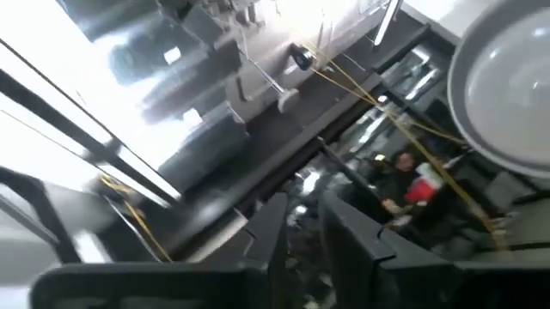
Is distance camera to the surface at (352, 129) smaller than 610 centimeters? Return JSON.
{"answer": true}
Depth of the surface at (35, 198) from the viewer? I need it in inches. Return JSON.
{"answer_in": 33.6}
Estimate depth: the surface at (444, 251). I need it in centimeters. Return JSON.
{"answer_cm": 320.1}
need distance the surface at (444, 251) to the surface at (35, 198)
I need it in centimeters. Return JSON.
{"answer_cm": 367.8}
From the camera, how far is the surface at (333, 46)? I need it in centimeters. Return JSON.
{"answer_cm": 402.0}
